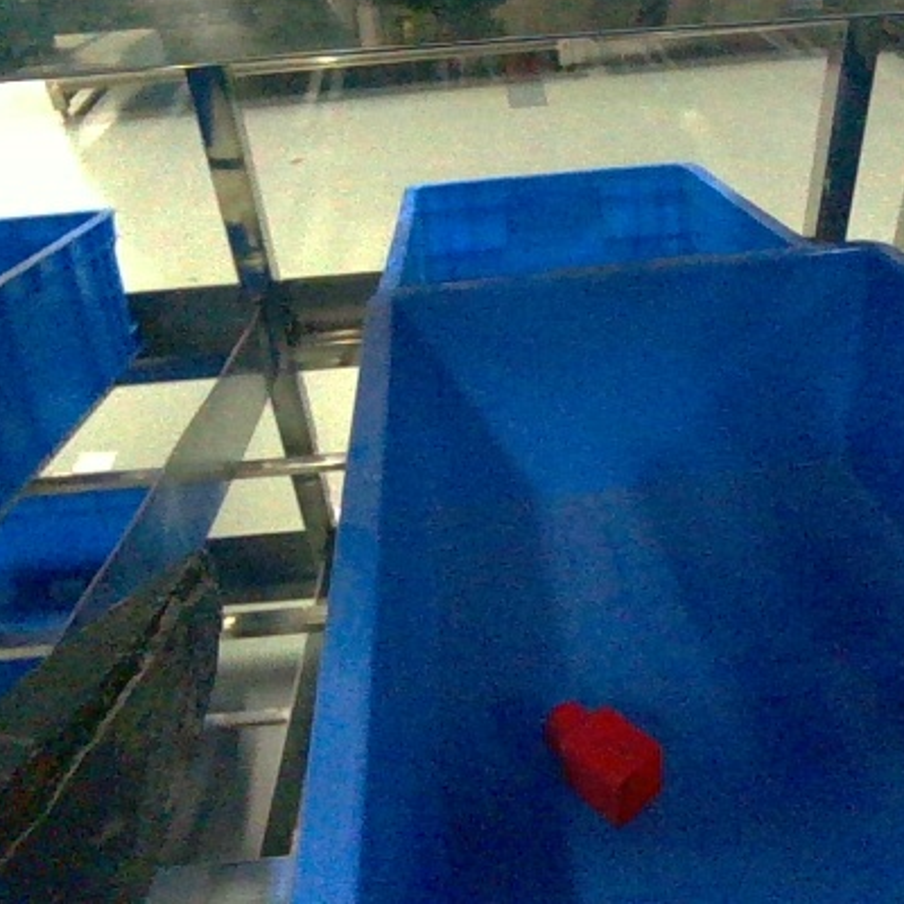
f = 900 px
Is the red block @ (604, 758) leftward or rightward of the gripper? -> Looks like right.
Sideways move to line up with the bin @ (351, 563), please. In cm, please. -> From here, 7.0 centimeters left.
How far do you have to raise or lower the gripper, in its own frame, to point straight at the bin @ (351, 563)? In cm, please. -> The gripper should go 16.0 centimeters down.
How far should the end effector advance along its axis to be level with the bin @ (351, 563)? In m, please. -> Close to 0.183 meters.
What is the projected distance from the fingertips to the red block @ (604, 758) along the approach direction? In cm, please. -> About 19.4 centimeters along the axis.
